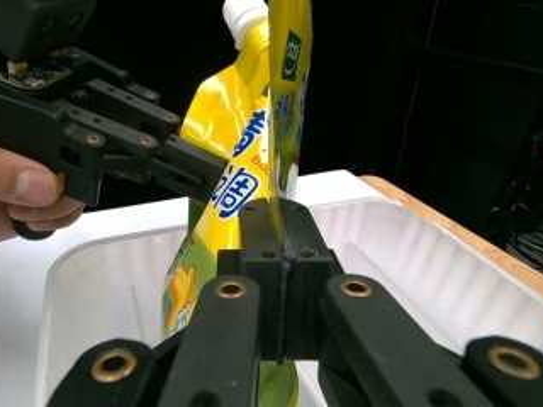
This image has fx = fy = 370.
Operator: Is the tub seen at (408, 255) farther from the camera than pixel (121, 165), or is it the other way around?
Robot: tub seen at (408, 255)
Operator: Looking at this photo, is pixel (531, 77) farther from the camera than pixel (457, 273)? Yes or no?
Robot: yes
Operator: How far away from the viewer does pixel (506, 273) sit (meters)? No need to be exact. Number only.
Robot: 0.22
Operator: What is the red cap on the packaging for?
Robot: The cap is white, not red.
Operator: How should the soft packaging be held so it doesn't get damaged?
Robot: Grip it gently, without squeezing hard.
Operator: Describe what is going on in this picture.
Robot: Black gripper jaws in the foreground are closed on shiny packaging with Chinese characters on it, above a white plastic bin. A hand on the left holds another black gripper device up against the packaging. The background is mostly dark.
